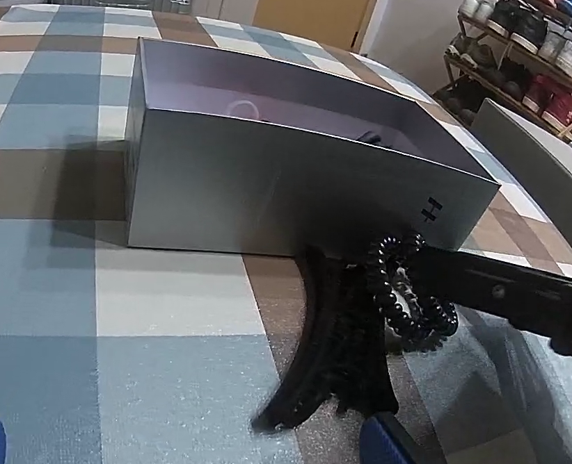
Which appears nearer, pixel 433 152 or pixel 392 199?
pixel 392 199

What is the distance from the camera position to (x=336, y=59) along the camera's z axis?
1.943 feet

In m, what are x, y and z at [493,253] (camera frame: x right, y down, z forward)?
(0.159, 0.010, 0.299)

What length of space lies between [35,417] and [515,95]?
1.743 m

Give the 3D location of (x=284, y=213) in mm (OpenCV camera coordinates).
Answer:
(0, -8, 182)

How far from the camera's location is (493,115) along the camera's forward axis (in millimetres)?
591

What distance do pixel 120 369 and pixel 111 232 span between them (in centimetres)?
6.9

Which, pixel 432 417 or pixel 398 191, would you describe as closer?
pixel 432 417

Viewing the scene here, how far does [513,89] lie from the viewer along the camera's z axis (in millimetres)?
1418

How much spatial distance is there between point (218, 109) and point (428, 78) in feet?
7.194

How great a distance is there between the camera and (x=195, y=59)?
217mm

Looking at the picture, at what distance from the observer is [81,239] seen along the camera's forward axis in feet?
0.540

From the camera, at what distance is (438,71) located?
2.053 meters

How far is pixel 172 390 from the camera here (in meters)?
0.129

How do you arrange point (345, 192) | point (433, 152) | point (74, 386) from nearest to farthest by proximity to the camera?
point (74, 386) < point (345, 192) < point (433, 152)

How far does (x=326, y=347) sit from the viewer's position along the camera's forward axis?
15.4cm

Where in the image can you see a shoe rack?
(529, 19)

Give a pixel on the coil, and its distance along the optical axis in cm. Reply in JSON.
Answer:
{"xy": [411, 296], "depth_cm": 19.0}

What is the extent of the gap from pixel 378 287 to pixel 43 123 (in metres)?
0.209

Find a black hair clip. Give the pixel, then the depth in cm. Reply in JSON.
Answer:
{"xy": [328, 352], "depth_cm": 15.3}
